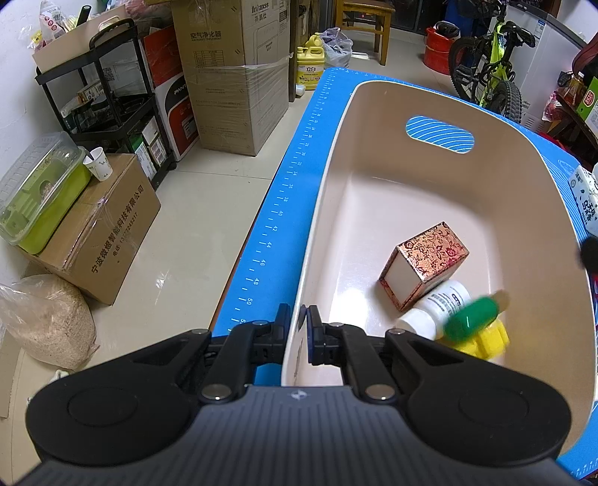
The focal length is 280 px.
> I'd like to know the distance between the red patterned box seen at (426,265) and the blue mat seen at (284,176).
18.8cm
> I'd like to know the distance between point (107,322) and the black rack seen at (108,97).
64.0cm
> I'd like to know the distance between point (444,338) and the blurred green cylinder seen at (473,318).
3.0cm
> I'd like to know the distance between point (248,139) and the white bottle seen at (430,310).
93.0cm
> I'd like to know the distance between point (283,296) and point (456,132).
41.1cm
